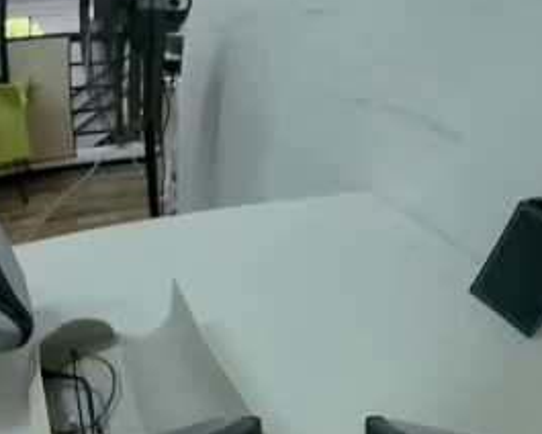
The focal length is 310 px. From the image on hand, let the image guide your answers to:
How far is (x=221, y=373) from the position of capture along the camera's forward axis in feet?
0.664

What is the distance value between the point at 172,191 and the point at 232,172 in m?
0.973

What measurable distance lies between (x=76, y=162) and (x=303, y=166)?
2536 millimetres

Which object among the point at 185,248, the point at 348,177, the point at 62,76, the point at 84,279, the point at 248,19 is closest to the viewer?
the point at 84,279

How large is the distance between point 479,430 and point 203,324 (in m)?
0.234

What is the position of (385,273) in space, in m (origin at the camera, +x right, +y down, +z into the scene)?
(0.127, 0.061, 0.325)

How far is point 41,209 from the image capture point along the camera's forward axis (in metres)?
2.006

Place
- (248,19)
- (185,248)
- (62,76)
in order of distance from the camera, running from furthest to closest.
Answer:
(62,76), (248,19), (185,248)

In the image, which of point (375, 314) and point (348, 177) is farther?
point (348, 177)

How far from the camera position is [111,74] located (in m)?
0.988

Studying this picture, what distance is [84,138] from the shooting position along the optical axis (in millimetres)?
2634

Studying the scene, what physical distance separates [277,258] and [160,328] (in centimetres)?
14.0

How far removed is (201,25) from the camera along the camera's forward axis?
1240 millimetres

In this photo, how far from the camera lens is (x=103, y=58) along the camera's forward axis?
0.959 meters

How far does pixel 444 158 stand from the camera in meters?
0.409

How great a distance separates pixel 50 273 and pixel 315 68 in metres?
0.606

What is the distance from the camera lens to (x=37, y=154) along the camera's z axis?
7.625 ft

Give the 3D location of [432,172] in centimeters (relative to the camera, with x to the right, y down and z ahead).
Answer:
(23.8, -7.1, 42.9)

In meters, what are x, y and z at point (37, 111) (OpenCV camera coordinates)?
(-1.850, -0.875, 2.210)

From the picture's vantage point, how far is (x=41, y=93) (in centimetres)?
217.9

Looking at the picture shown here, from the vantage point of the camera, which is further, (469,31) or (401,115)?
(401,115)

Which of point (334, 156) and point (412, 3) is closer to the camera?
point (412, 3)

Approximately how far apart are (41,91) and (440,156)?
2856mm
